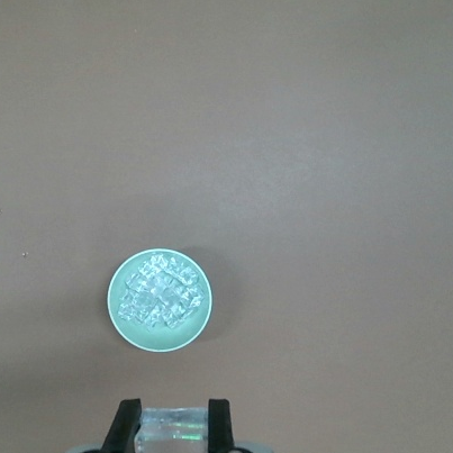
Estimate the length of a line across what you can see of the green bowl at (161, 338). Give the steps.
Physical span ≈ 13.5 cm
Edge pixels: (136, 254), (183, 346)
Apparent span = √((183 − 136)² + (346 − 254)²) = 103 px
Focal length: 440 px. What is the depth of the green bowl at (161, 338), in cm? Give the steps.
Depth = focal length × physical span / apparent span = 440 × 13.5 / 103 = 57.7 cm
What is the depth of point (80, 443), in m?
0.627
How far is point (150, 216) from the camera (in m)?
0.603
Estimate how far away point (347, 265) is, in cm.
61.1
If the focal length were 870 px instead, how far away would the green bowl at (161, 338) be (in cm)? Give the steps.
Depth = focal length × physical span / apparent span = 870 × 13.5 / 103 = 114.0 cm
